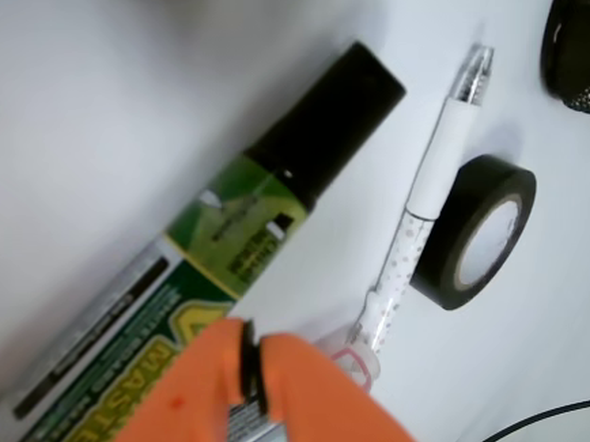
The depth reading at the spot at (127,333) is 8 cm.
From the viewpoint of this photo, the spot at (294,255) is 13 cm away.
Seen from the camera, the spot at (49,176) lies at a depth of 8 cm.
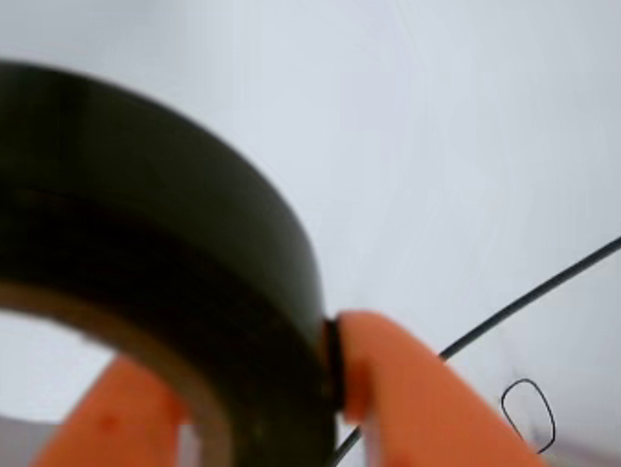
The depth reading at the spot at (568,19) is 38 cm.
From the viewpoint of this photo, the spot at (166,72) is 27 cm away.
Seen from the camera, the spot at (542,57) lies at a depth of 41 cm.
